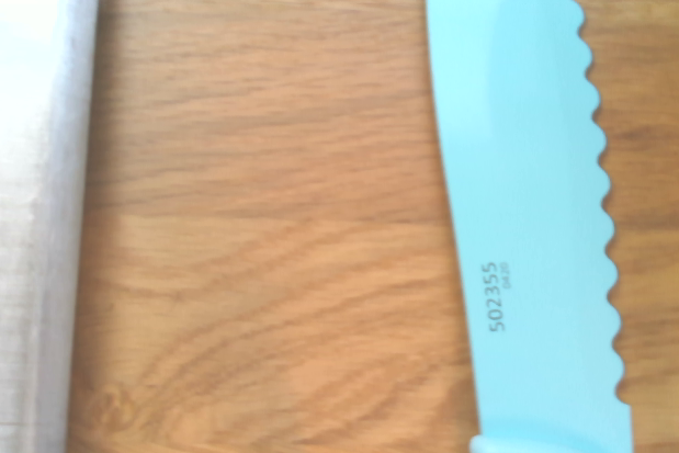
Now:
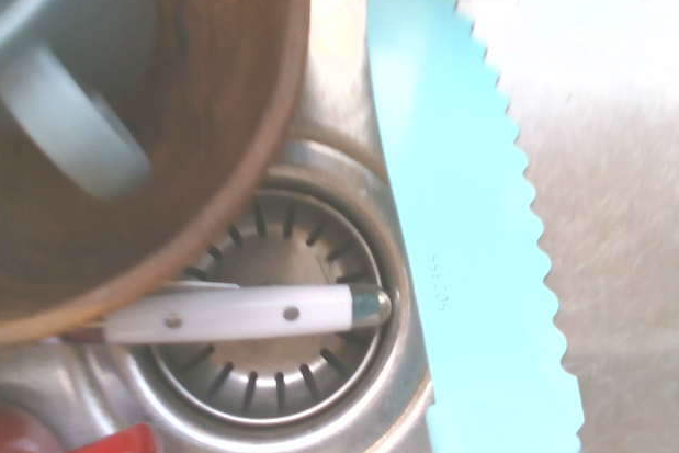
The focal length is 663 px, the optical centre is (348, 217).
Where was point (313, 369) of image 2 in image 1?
out of view
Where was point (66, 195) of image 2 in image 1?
out of view
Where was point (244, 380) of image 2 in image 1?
out of view
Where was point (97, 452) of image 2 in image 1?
out of view
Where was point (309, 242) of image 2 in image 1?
out of view
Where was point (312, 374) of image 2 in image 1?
out of view
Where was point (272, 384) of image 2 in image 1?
out of view
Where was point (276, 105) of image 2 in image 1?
out of view
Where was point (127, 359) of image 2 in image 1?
out of view
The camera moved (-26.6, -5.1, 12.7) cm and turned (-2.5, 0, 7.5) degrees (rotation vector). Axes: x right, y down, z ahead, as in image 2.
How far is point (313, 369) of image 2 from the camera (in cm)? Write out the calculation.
In image 1: out of view, so can't triangulate
Depth ≈ 22.1 cm
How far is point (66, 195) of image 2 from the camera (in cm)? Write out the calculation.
In image 1: out of view, so can't triangulate
Depth ≈ 19.1 cm
